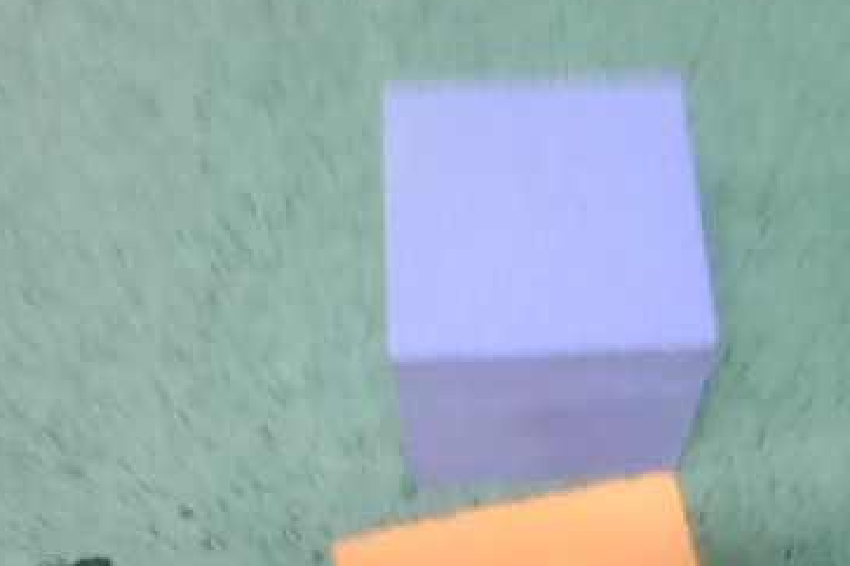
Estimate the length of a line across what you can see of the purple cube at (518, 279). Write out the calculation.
Physical span ~ 5.9 cm
Edges: (390, 284), (707, 274)
Span in pixels = sqrt((707 - 390)**2 + (284 - 274)**2) = 317 px
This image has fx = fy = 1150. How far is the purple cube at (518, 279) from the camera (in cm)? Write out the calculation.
Depth = focal length * physical span / span in pixels = 1150 * 5.9 / 317 = 21.4 cm
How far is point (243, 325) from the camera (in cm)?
27.7
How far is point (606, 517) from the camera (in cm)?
19.2
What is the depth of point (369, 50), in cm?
31.7
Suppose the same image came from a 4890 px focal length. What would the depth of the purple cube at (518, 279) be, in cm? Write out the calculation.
Depth = focal length * physical span / span in pixels = 4890 * 5.9 / 317 = 91.0 cm
